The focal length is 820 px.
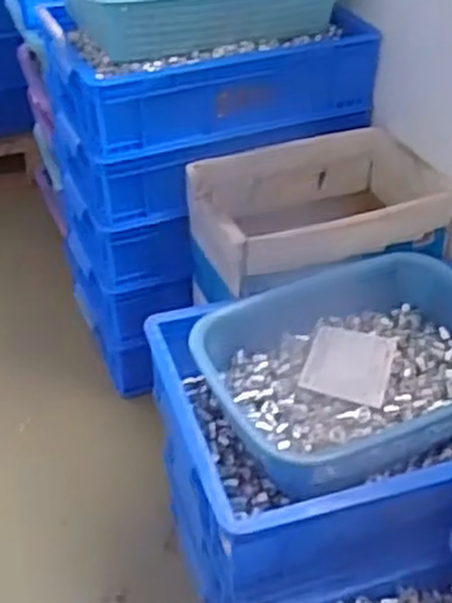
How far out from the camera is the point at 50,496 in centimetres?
114.2

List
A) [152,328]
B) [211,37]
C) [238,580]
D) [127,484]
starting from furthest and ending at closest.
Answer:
[127,484], [211,37], [152,328], [238,580]

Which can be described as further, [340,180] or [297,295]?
[340,180]

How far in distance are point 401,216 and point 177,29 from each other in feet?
1.21

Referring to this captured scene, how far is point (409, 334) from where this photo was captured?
3.193 ft

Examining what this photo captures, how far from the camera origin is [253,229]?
1.09 metres

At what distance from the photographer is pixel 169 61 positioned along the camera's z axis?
3.377ft

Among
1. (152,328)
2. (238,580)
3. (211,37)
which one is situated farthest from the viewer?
(211,37)

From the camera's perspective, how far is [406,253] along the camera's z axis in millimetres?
1006

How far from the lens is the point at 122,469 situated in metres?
1.18

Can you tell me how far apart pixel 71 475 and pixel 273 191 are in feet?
1.59

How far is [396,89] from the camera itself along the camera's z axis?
113.6 cm

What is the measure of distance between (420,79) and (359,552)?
63.3 cm

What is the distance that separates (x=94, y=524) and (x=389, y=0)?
2.675 ft

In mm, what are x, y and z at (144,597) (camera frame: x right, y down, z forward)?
(-100, 363, 1041)

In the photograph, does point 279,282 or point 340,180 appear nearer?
point 279,282

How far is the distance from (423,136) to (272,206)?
23.6 centimetres

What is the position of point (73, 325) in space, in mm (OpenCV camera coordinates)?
(-275, 42, 1488)

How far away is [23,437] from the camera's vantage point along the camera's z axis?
48.28 inches

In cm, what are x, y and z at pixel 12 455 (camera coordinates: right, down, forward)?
(-30.5, 21.8, 119.6)

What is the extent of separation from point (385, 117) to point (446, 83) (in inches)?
4.59

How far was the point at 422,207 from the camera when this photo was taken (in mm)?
1005

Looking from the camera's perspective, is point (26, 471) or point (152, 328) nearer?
point (152, 328)
